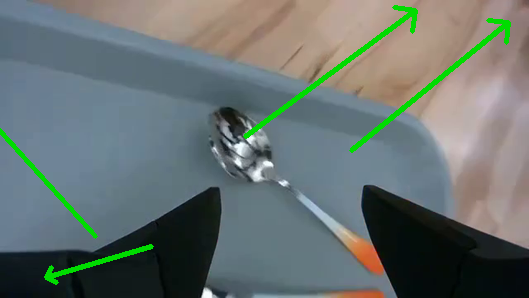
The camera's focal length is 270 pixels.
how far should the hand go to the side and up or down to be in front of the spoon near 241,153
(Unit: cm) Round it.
left 2 and up 1
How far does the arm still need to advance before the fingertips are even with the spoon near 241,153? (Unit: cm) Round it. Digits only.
3
